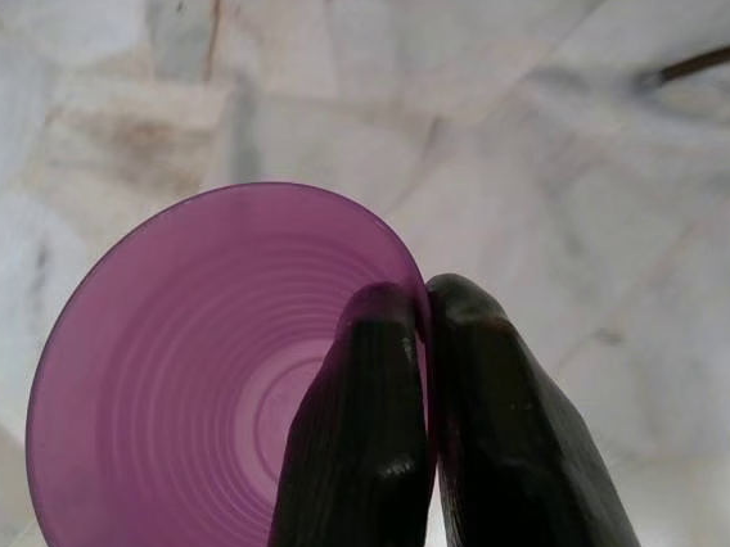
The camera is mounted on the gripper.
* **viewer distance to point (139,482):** 111 millimeters.
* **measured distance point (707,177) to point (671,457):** 404 millimeters.
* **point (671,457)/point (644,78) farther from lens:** Point (644,78).
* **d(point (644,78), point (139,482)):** 888 millimeters.
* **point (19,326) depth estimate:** 855 millimeters.
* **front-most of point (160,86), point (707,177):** Point (707,177).
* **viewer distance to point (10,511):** 816 millimeters.
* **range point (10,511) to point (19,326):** 278 millimeters.
